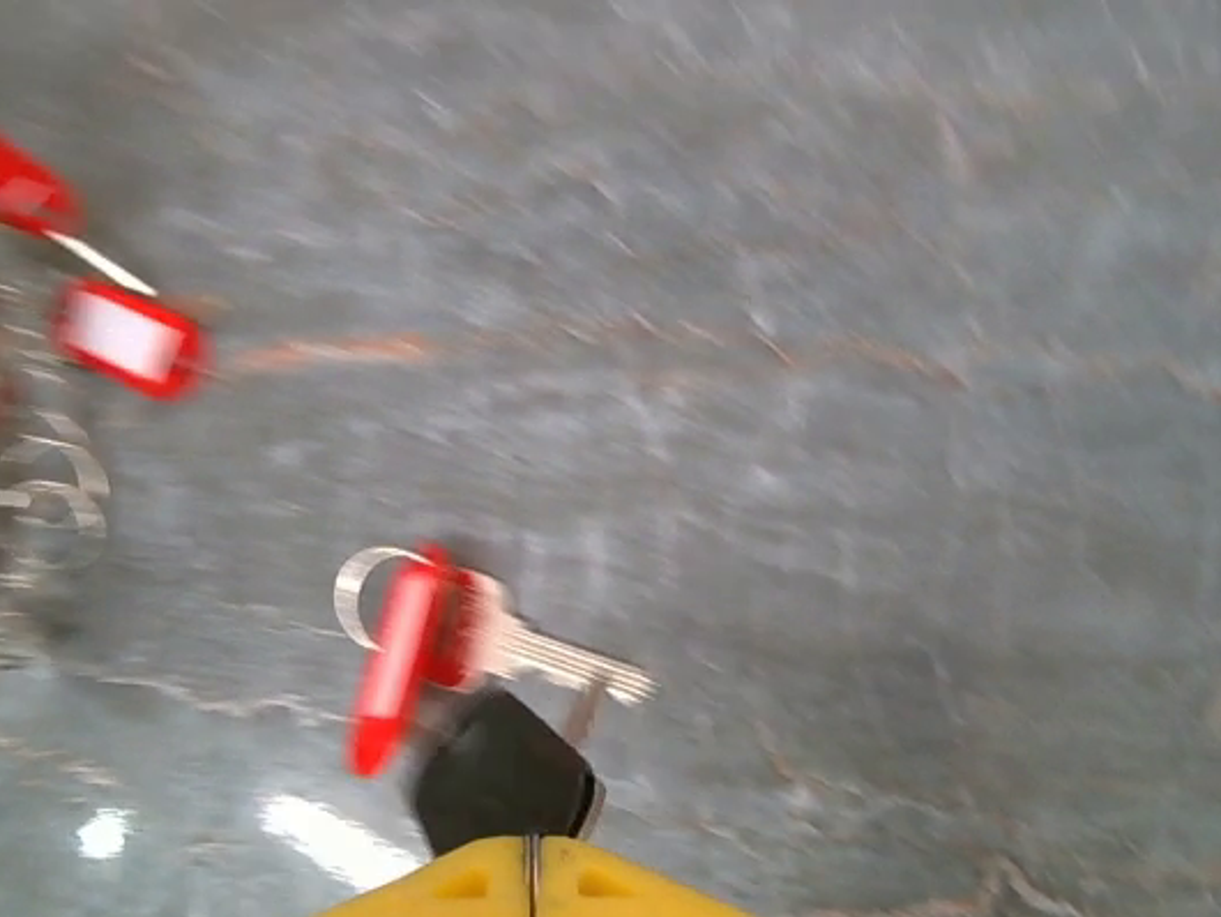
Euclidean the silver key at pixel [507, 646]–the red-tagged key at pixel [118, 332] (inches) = 5.4
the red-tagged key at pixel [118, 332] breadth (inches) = 0.9
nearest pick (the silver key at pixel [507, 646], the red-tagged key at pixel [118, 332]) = silver key
